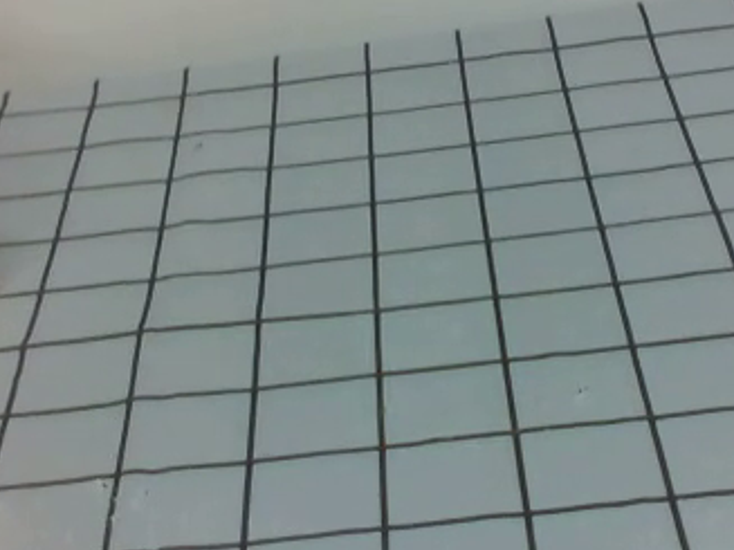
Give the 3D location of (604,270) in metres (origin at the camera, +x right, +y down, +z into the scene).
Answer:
(0.097, -0.002, 0.556)

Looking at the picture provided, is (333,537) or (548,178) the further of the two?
(548,178)

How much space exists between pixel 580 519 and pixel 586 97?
0.909 feet

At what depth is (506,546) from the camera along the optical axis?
1.451ft

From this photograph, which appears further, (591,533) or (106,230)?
(106,230)

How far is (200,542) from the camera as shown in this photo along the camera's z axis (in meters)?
0.461

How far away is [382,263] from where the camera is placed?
578 mm

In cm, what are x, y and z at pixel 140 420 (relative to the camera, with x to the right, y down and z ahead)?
(-8.6, 5.5, 51.6)

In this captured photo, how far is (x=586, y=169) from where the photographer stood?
61.6 cm

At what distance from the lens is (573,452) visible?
47.4cm

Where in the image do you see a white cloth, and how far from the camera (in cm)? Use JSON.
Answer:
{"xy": [593, 371], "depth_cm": 50.7}

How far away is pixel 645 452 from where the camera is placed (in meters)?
0.469

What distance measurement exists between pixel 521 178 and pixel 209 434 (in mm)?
199

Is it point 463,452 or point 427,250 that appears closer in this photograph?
point 463,452

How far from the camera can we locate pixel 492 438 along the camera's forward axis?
0.484 meters

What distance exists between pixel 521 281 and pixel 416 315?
0.046 meters

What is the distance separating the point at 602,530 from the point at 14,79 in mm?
449

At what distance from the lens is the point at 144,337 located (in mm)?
557
